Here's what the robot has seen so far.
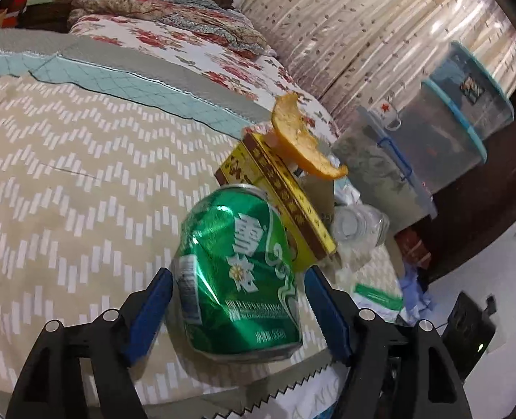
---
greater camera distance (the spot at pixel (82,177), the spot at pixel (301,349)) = The spot at pixel (301,349)
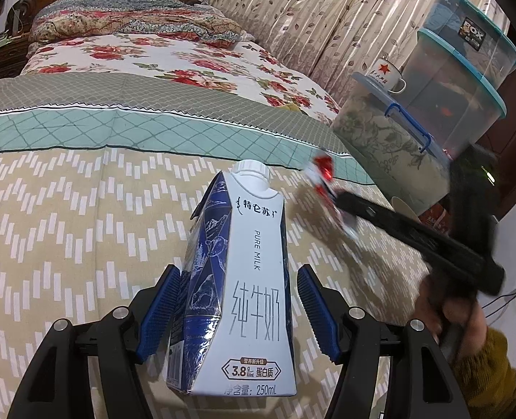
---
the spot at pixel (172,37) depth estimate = 93.0 cm
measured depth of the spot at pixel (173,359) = 7.7 cm
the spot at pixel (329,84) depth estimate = 119.9 cm
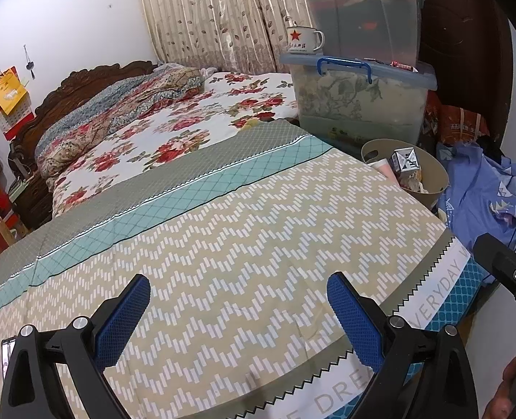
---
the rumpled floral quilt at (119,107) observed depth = 134.4 cm
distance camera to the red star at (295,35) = 49.8 cm
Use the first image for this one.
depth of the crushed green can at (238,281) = 9.6 cm
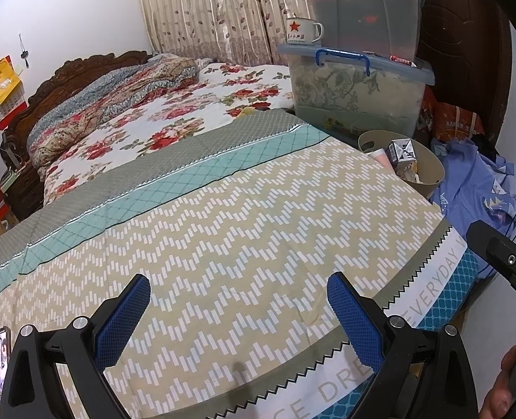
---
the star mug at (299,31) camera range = 48.5 cm
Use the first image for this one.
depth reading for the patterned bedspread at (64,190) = 10.7 cm
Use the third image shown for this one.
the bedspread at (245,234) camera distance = 30.3 cm
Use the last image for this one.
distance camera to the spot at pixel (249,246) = 26.1 cm
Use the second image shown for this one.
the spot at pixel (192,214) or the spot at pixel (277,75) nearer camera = The spot at pixel (192,214)
